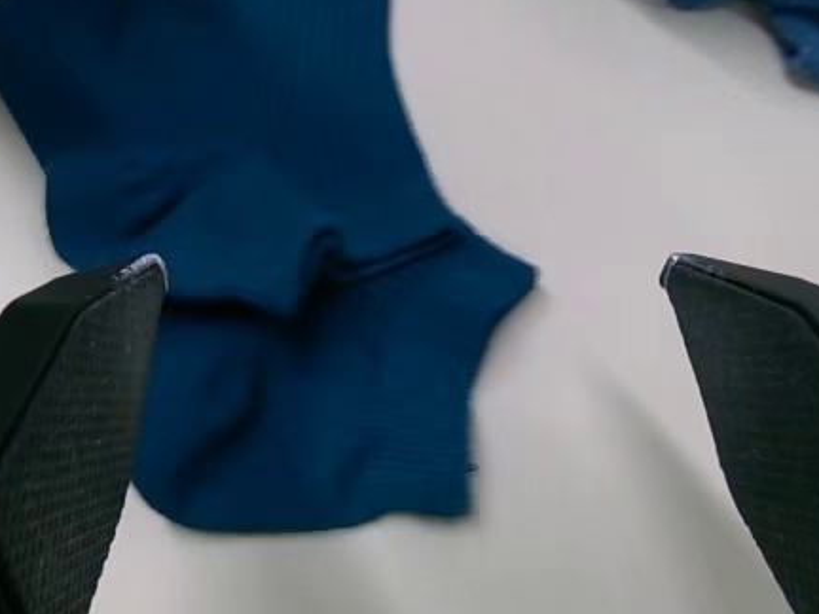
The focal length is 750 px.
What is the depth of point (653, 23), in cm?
22.9
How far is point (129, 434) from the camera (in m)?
0.088
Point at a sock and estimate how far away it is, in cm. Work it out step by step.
Position in the image: (209, 110)
Edges: (69, 260), (412, 137)
Size in pixels = sqrt((412 - 69)^2 + (260 - 137)^2) = 364 px
Actual size: about 9.1 cm
Distance = focal length * actual size / size in pixels = 750 * 9.1 / 364 = 18.8 cm
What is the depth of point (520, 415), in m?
0.154
